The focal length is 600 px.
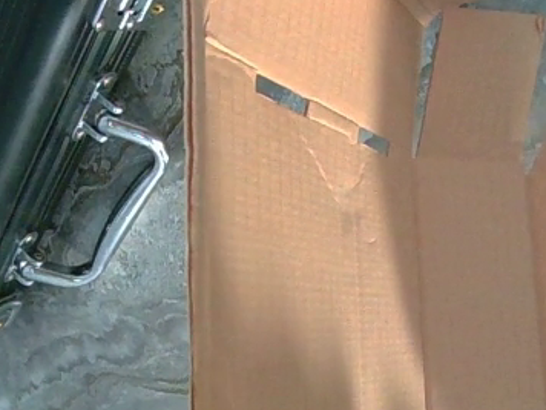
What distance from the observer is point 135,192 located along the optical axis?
0.272 m

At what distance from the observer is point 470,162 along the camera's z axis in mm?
200

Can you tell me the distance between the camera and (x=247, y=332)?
123 millimetres

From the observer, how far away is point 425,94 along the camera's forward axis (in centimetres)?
19.5

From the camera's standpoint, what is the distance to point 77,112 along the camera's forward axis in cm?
24.0

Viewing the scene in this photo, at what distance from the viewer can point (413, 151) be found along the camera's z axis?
0.190 metres

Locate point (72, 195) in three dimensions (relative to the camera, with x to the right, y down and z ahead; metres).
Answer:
(-0.103, -0.005, 0.300)

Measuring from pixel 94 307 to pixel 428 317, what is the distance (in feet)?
0.640

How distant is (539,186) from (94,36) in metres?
0.161

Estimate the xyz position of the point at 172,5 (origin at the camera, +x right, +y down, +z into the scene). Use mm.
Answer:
(-42, -82, 248)

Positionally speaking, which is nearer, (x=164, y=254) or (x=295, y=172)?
(x=295, y=172)

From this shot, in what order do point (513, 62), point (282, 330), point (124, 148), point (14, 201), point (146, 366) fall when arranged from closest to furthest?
point (282, 330) < point (513, 62) < point (14, 201) < point (124, 148) < point (146, 366)

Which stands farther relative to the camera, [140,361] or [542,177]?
[140,361]

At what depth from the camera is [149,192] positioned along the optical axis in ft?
0.893

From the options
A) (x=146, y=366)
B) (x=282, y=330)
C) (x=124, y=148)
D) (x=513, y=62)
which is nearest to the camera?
(x=282, y=330)

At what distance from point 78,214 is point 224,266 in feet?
0.666

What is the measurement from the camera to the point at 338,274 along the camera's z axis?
15.2cm

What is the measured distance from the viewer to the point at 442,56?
194 mm

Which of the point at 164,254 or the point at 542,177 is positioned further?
the point at 164,254

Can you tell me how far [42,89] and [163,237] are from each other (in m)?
0.095

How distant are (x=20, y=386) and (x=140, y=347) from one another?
0.111m

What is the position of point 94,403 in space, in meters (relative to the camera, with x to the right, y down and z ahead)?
(-0.104, 0.115, 0.334)

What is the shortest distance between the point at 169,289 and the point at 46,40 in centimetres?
13.3
